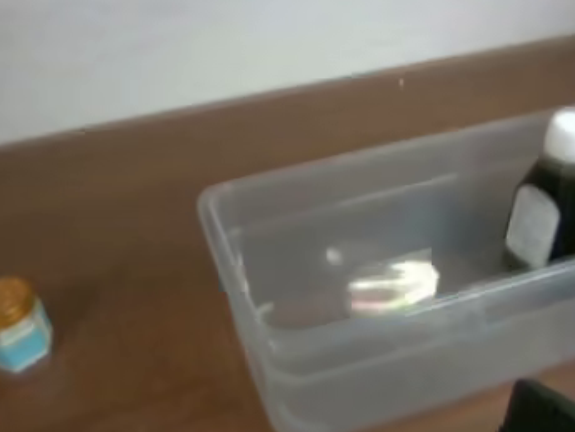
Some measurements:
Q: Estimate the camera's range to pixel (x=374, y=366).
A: approximately 26.0 centimetres
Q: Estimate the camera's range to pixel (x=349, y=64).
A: approximately 67.7 centimetres
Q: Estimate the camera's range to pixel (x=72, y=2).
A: approximately 52.8 centimetres
